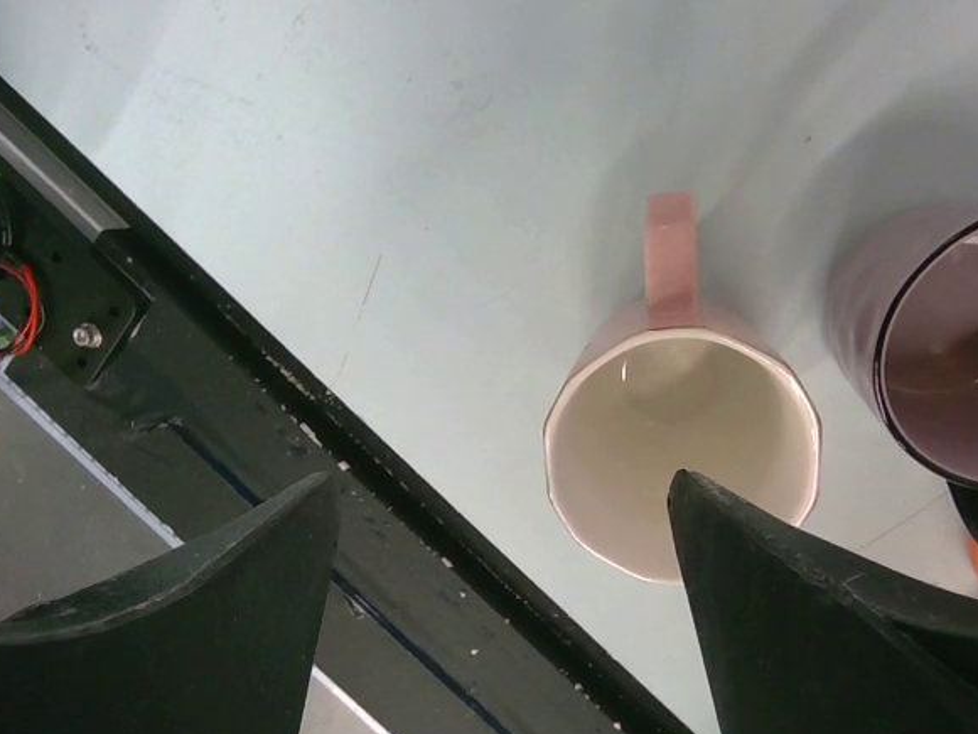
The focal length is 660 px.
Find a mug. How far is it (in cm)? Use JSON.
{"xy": [675, 388], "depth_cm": 30.1}
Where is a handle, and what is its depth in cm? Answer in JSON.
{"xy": [671, 260], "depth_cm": 19.0}
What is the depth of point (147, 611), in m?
0.07
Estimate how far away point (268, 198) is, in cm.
31.6
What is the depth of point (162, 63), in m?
0.31
